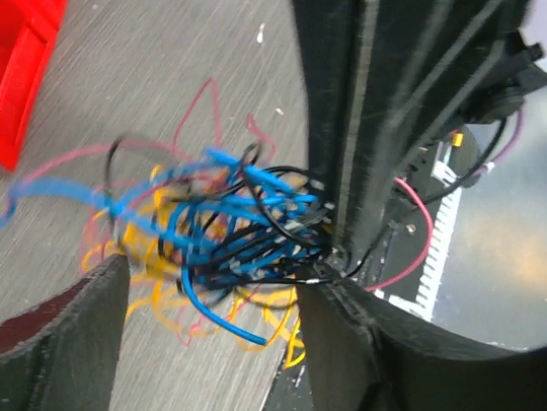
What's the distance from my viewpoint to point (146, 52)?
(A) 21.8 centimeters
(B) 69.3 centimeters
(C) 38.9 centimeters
C
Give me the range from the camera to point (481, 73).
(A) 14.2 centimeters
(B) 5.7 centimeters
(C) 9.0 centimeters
A
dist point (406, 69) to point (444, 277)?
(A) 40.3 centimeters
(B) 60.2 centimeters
A
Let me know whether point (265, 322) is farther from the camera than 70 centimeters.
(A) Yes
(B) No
B
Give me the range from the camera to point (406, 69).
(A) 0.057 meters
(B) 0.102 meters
B
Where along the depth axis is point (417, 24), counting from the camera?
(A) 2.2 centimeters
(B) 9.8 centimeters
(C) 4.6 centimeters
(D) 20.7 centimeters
B
